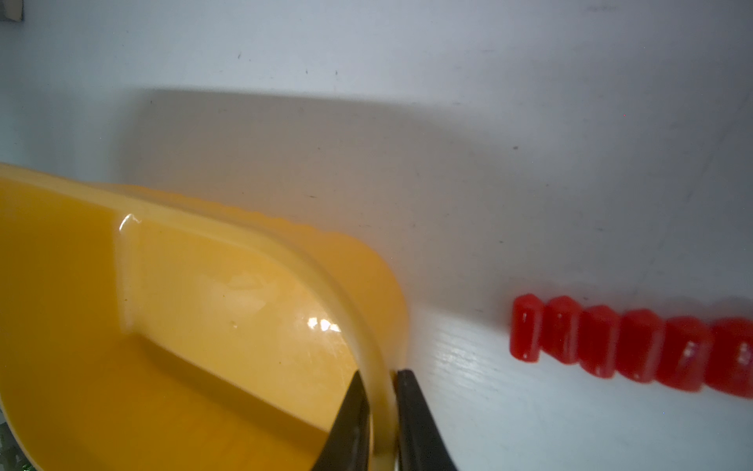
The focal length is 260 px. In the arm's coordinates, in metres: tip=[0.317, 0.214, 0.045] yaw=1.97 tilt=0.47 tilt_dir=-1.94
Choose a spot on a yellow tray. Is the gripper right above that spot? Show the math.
Yellow tray: pixel (194, 321)
Going straight down, the gripper lands at: (405, 332)
Offset right in the image ≈ -0.152 m
Offset up in the image ≈ -0.020 m (as if seen from straight overhead; perspective puts the point's pixel above the landing spot)
Image right, in the arm's axes = (cos(yaw), sin(yaw)) = (cos(1.97), sin(1.97)) = (-0.389, 0.921)
Image up, in the arm's axes = (-sin(yaw), cos(yaw)) = (-0.921, -0.389)
Move = offset right × image right + offset up × image up = -0.152 × (-0.389, 0.921) + (-0.020) × (-0.921, -0.389) = (0.078, -0.132) m
Goal = tip + move = (0.317, 0.214) + (0.078, -0.132) = (0.395, 0.082) m
Distance to move = √(0.078² + (-0.132)²) = 0.153 m
Lined up (within 0.02 m)? 0.153 ≥ 0.02, so no
